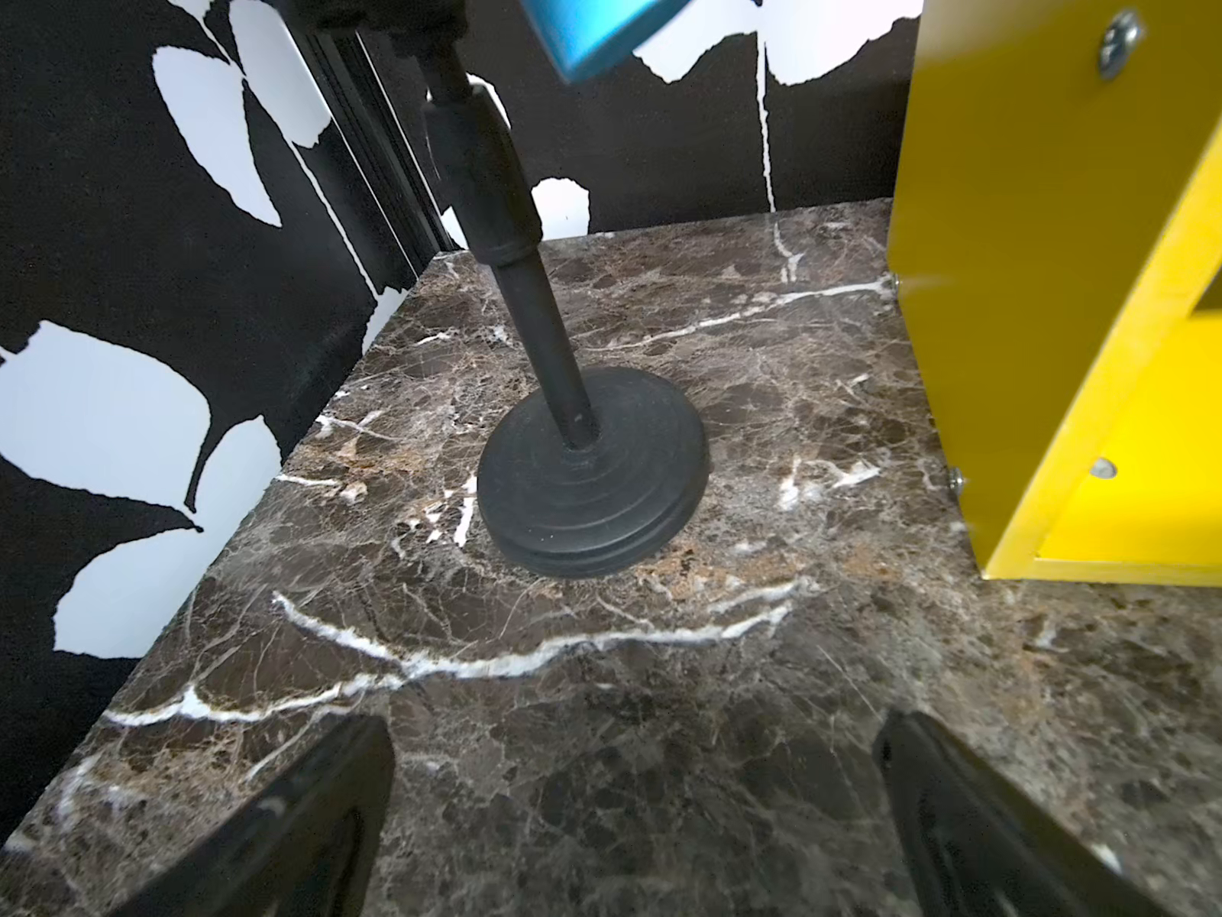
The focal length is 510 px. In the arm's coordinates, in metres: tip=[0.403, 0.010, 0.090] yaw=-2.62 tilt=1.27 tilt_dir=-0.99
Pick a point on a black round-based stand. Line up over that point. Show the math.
Black round-based stand: at (579, 510)
Where the gripper would land: (684, 831)
Gap right in the picture ~ -0.033 m
Gap up in the picture ~ 0.099 m
Picture right, in the arm's axes = (cos(yaw), sin(yaw)) = (cos(-2.62), sin(-2.62)) = (-0.867, -0.498)
Picture up, in the arm's axes = (-sin(yaw), cos(yaw)) = (0.498, -0.867)
Move = gap right * picture right + gap up * picture up = -0.033 * (-0.867, -0.498) + 0.099 * (0.498, -0.867) = (0.078, -0.069) m
Goal = tip + move = (0.403, 0.010) + (0.078, -0.069) = (0.481, -0.059) m
Length of the move = sqrt(0.078**2 + (-0.069)**2) = 0.104 m
Lined up already (within 0.02 m)? 0.104 >= 0.02, so no
